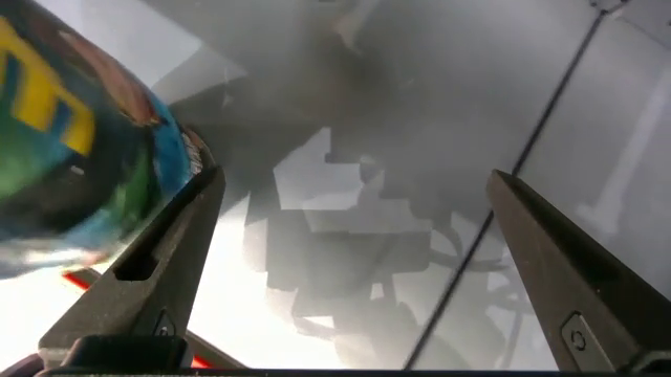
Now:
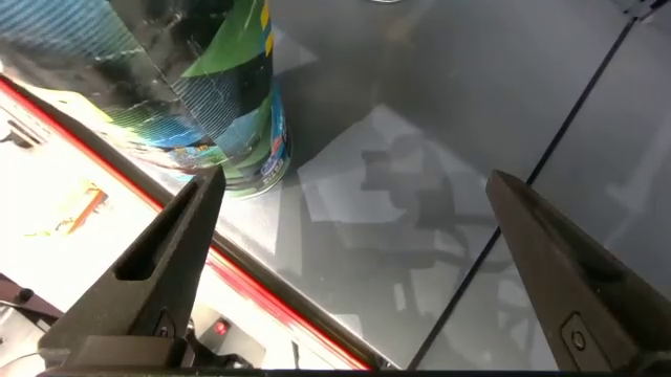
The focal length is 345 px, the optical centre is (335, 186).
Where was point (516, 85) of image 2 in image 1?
[479, 93]
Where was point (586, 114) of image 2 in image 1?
[555, 124]
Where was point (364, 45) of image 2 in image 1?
[302, 53]
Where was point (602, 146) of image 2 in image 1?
[572, 159]
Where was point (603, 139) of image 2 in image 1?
[573, 152]
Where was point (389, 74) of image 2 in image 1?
[333, 88]
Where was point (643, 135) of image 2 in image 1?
[614, 144]
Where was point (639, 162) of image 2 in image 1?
[610, 175]
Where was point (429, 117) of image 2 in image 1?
[382, 138]
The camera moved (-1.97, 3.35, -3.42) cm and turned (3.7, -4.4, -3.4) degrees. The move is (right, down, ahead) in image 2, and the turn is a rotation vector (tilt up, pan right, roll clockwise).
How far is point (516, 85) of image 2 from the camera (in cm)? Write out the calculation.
Match in image 1: (479, 93)
Lens distortion: small
With the camera's turn undone = (479, 93) rotated by (-3.7, 4.4, 3.4) degrees = (514, 123)
Disparity in y = 123 − 85 = 38 px
Pixels from centre = 123 − 186 = -63 px
Depth = (focal length × move down − pixels from centre × move ahead) ÷ disparity = (345 × 3.35 − (-63) × (-3.42)) ÷ 38 = (1155.75 − 215.46) ÷ 38 = 940.29 ÷ 38 = 24.7 cm
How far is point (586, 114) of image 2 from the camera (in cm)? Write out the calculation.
Match in image 1: (555, 124)
Lens distortion: small
With the camera's turn undone = (555, 124) rotated by (-3.7, 4.4, 3.4) degrees = (595, 159)
Disparity in y = 159 − 114 = 45 px
Pixels from centre = 159 − 186 = -27 px
Depth = (focal length × move down − pixels from centre × move ahead) ÷ disparity = (345 × 3.35 − (-27) × (-3.42)) ÷ 45 = (1155.75 − 92.34) ÷ 45 = 1063.41 ÷ 45 = 23.6 cm
